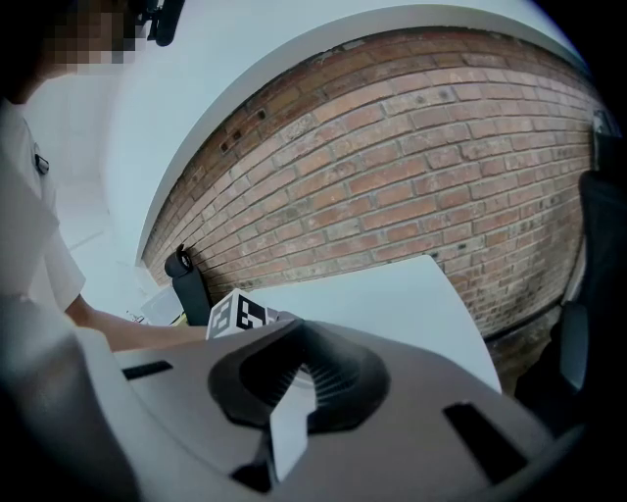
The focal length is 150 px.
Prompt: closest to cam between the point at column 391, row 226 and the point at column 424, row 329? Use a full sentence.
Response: Measured from the camera, the closer of the point at column 391, row 226 and the point at column 424, row 329 is the point at column 424, row 329.

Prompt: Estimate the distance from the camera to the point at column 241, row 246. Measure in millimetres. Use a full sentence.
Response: Seen from the camera, the point at column 241, row 246 lies at a depth of 632 millimetres.

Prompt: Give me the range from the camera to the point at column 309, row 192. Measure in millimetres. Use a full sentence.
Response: The point at column 309, row 192 sits 445 millimetres from the camera.

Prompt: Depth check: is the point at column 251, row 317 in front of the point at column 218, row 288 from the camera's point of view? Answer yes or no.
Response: Yes

